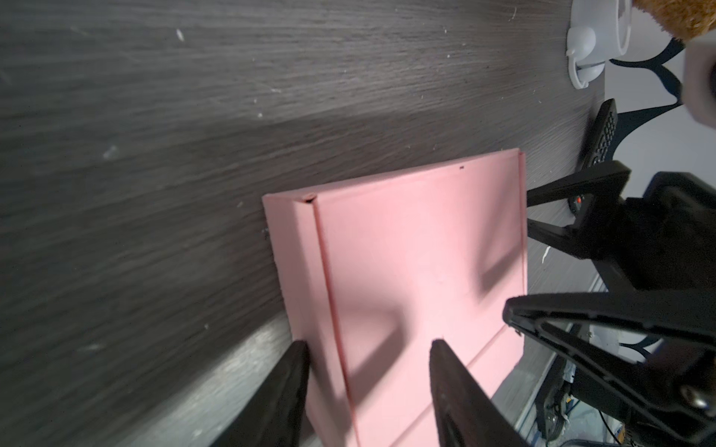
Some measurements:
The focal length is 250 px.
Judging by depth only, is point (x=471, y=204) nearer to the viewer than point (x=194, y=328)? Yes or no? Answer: no
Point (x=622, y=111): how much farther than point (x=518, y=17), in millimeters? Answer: Approximately 236 mm.
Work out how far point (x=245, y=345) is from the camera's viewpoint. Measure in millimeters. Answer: It's 105 mm away.
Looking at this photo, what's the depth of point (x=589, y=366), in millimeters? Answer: The camera is 119 mm from point (x=589, y=366).
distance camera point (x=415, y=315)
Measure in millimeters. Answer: Depth: 105 mm.
